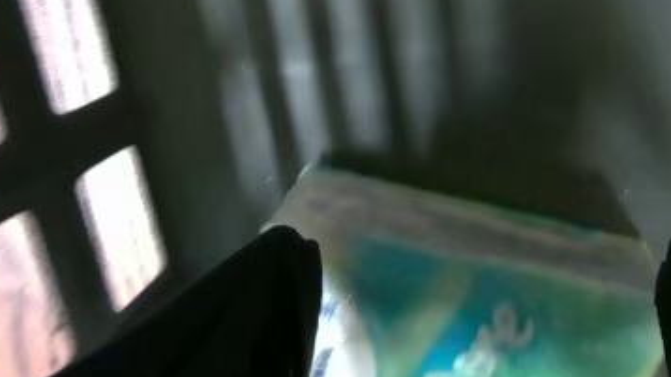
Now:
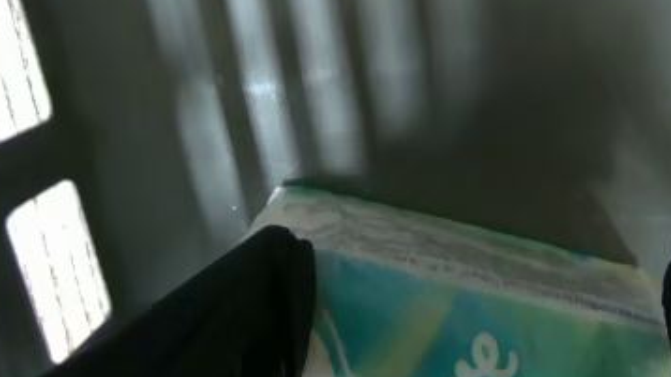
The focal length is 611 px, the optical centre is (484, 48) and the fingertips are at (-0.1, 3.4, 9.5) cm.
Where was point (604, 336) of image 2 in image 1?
[609, 303]
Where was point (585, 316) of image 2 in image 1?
[592, 285]
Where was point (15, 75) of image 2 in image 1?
[87, 53]
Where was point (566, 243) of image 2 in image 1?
[574, 217]
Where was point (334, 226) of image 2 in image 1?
[357, 208]
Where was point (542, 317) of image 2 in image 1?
[553, 288]
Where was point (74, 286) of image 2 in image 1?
[134, 241]
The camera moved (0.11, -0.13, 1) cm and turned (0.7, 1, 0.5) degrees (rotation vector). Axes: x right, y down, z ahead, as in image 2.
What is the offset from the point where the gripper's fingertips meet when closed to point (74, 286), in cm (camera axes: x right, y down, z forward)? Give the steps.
Same point in image 1: (134, 241)
Lens distortion: small
Corrected for the turn = (134, 241) rotated by (-0.7, -1, -0.5) degrees = (120, 254)
Parallax in x = 120 − 74 = 46 px
Pixels from centre = 120 − 484 = -364 px
Depth = (focal length × move right − pixels from centre × move ahead) / parallax = (611 × 0.11 − (-364) × 1) / 46 = (67.21 − (-364)) / 46 = 431.21 / 46 = 9.4 cm
Right of the camera = (x − centre x) × depth / focal length = (74 − 484) × 9.4 / 611 = -6.3 cm
Down from the camera = (y − centre y) × depth / focal length = (286 − 48) × 9.4 / 611 = 3.7 cm
From the fingertips = (right, down, depth) − fingertips = (-6.3, 3.7, 9.4) − (-0.1, 3.4, 9.5) = (-6.2, 0.3, -0.1) cm
Is that point where the fingertips would close? no
